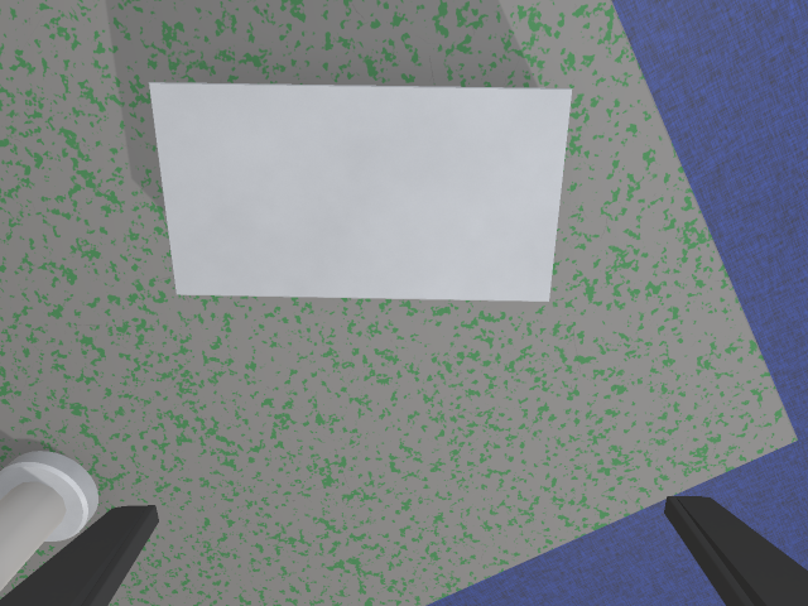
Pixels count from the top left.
Along the gripper's own axes, the box @ (361, 190) is offset from the fingertips by 2.8 centimetres to the left, 3.7 centimetres up and 24.7 centimetres forward.
The lateral and vertical move bringing the gripper in line with the surface at (607, 136) is 15.2 centimetres to the right and 6.7 centimetres up.
Weighing the surface at (301, 352) against the surface at (190, 99), the one closer to the hand is the surface at (190, 99).
